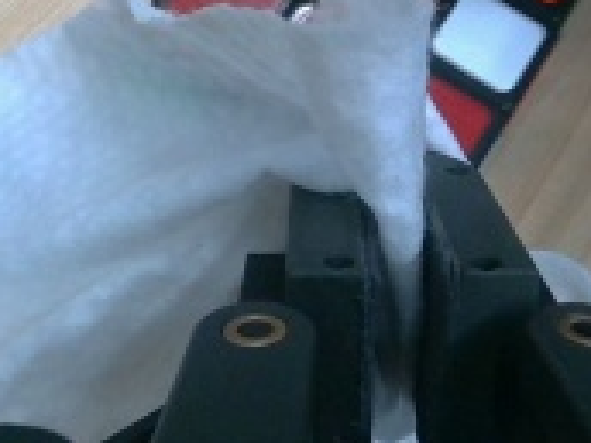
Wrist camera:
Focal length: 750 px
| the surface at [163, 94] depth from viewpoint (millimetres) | 98 |
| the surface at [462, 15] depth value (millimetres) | 115 |
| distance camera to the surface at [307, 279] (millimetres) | 64 |
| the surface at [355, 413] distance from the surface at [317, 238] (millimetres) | 16 |
